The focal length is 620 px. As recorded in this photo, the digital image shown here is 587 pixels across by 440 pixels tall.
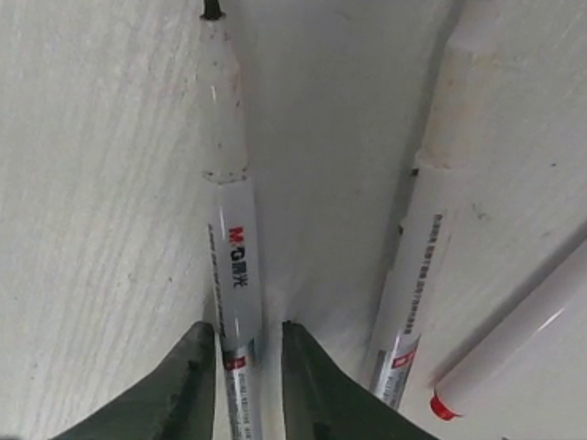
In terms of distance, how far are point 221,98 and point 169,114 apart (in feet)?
0.036

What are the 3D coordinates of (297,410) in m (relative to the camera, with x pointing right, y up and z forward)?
(0.001, -0.034, 0.106)

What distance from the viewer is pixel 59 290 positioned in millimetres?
145

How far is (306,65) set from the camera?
4.38 inches

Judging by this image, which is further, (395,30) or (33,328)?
(33,328)

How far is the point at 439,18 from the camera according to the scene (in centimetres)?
10.6

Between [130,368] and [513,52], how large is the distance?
0.117 meters

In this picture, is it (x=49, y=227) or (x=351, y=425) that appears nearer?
(x=351, y=425)

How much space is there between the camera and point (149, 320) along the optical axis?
149mm

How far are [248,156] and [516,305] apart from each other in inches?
2.71

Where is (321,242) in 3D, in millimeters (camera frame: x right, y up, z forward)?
(6, -5, 132)

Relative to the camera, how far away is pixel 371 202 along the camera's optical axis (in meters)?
0.126

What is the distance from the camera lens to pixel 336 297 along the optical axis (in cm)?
14.1

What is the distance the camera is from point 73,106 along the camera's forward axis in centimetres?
11.8

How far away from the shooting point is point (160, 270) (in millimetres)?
140

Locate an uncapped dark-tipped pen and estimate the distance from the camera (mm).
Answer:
(228, 194), 124 mm

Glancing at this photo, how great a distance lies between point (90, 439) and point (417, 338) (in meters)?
0.081

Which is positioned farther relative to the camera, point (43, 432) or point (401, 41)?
point (43, 432)
